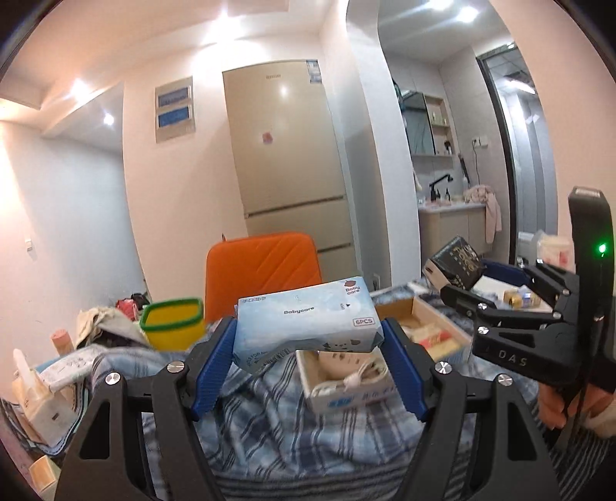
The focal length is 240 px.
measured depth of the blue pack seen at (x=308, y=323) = 4.2 inches
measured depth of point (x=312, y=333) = 4.0 inches
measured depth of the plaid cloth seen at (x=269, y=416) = 9.4 inches
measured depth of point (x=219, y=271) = 26.4 inches
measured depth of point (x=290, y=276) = 24.6 inches
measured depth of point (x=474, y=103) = 54.4 inches
